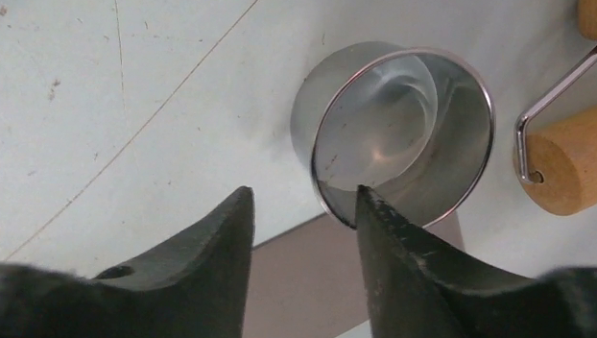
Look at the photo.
(1) Find the depth of the surface at 54,74. Give it in centimeters.
Solution: approximately 13.5cm
(2) What's the z-distance of the surface at 180,326 from the camera? Give it in centimeters.
Solution: approximately 6.9cm
(3) Work out how far the surface at 169,48 is from the surface at 488,192. Give it in centimeters.
Solution: approximately 16.3cm
(4) Determine whether the surface at 516,121 is positioned at a distance of less than 40cm from the camera. True or false?
Solution: true
